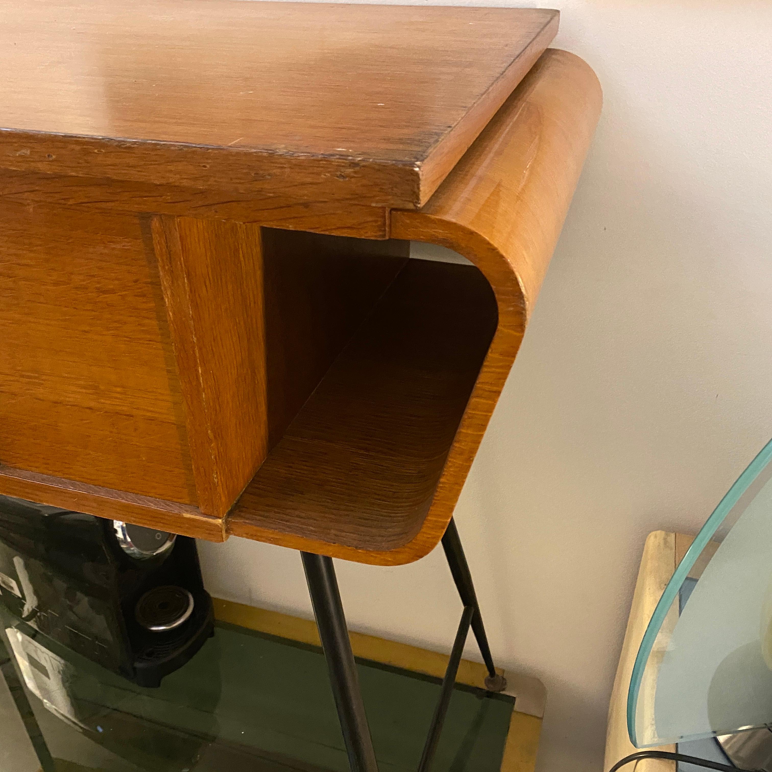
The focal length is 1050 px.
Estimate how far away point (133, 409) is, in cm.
75.7
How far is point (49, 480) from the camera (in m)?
0.824
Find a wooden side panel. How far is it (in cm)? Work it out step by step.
Location: (217, 348)
Edges: (205, 221), (228, 508)
Apparent size = sqrt((228 - 205)**2 + (508 - 221)**2) = 288 px
Physical size ~ 20.0 cm
Distance = focal length * physical size / apparent size = 1050 * 20.0 / 288 = 72.9 cm
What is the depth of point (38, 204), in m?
0.685
